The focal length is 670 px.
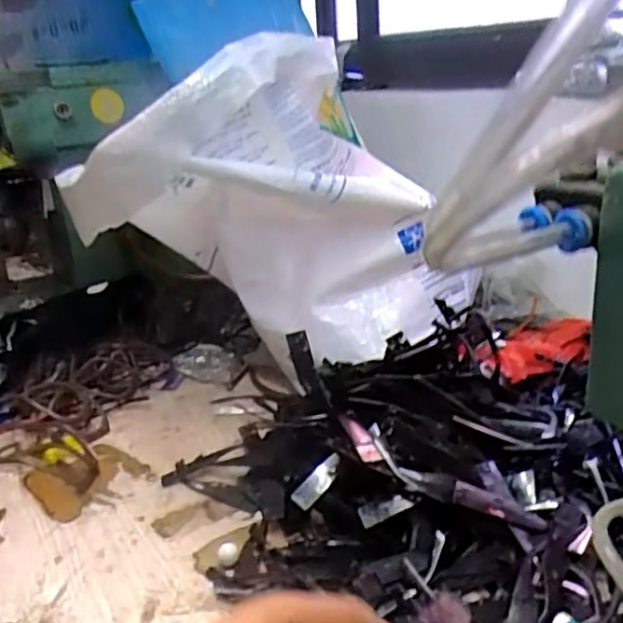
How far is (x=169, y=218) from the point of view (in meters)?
0.845

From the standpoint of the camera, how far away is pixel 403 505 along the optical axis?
2.051 ft

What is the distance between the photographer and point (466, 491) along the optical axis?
1.960 feet

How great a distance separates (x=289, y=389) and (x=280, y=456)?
8.44 inches

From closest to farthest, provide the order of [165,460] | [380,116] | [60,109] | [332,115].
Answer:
[165,460] → [60,109] → [332,115] → [380,116]

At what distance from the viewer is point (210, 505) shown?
2.355 feet

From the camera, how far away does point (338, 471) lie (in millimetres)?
665

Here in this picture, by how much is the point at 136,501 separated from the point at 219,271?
36.0 centimetres

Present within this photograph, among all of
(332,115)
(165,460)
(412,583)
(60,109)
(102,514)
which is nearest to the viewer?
(412,583)

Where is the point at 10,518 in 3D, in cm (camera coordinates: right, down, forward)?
(-31.6, 21.7, 70.1)

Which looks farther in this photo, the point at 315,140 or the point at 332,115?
the point at 332,115

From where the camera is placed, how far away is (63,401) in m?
0.885

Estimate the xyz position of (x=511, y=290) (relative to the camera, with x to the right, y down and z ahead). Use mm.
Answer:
(322, -34, 1075)

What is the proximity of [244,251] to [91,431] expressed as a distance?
308mm

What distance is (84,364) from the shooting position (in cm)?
93.7

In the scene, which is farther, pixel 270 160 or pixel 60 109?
pixel 60 109

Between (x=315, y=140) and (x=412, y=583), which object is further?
(x=315, y=140)

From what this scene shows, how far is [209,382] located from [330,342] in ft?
0.793

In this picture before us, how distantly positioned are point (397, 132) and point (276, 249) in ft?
2.054

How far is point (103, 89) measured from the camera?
0.917m

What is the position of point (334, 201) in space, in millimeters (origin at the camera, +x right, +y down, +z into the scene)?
(26, -126, 768)

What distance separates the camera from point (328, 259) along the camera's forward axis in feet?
2.705
